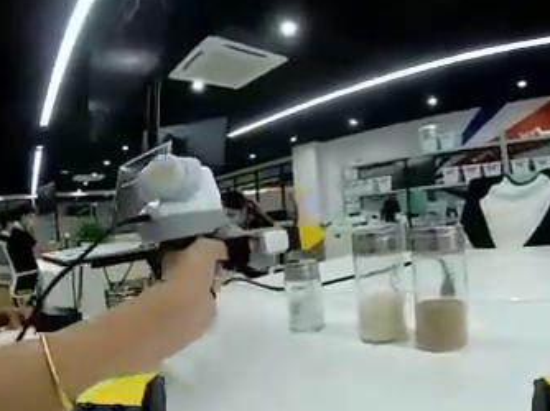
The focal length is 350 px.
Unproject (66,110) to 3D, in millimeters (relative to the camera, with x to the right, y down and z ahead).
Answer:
(-2934, -1303, 4060)

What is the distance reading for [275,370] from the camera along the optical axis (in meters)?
0.309

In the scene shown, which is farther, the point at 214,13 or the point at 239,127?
the point at 239,127

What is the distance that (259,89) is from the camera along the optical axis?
4.649 meters

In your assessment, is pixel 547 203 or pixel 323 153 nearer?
pixel 547 203

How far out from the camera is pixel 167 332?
0.241 metres

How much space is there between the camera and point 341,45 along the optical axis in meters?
3.595

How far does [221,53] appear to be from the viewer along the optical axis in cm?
304.7

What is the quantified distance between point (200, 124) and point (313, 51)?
7.039ft

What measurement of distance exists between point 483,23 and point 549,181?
309.7 cm

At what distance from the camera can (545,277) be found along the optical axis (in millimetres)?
469

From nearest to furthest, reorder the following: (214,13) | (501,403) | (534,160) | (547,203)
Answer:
(501,403), (547,203), (214,13), (534,160)

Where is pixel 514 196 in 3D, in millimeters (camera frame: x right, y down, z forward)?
(812, -43, 988)

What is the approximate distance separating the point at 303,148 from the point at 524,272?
17.808 feet

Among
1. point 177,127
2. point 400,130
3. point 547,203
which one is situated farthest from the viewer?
point 400,130

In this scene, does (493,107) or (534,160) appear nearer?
(534,160)

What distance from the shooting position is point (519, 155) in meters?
3.947

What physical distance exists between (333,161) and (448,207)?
2132 millimetres

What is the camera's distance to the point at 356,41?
352.6 cm

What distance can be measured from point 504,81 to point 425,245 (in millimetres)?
5454

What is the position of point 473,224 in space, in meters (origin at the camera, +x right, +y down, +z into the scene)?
(0.711, 0.063, 1.110)

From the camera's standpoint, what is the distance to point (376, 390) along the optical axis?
23.9 centimetres

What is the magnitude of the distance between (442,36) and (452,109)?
1879 millimetres
